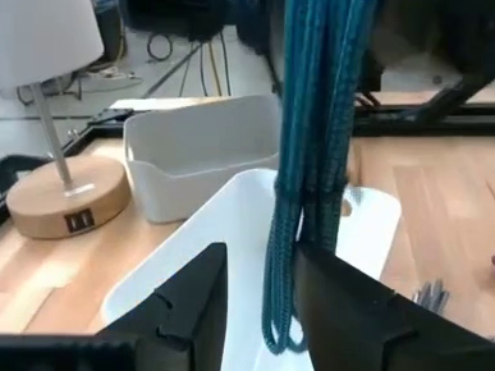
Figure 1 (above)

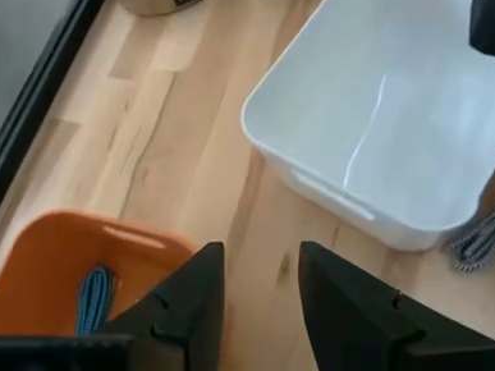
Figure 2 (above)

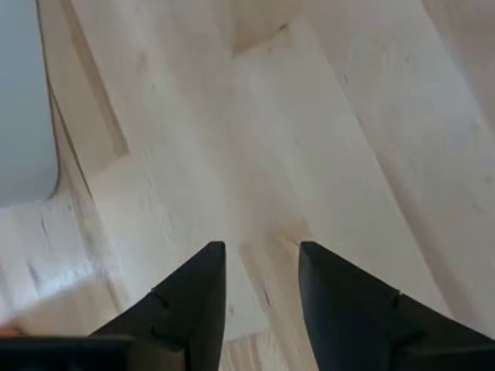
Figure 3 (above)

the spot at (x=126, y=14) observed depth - 25.2 centimeters.
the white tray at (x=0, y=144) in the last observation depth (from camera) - 24.0 centimeters.
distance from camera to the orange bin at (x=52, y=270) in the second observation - 28.0 centimeters.
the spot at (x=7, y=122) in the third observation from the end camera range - 322.4 centimeters.
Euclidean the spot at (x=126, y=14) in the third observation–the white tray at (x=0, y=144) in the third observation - 11.0 centimeters.
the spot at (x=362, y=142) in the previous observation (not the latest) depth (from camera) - 30.6 centimeters.
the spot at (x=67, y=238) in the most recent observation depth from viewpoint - 28.7 centimeters.
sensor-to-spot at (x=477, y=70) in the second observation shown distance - 30.7 centimeters.
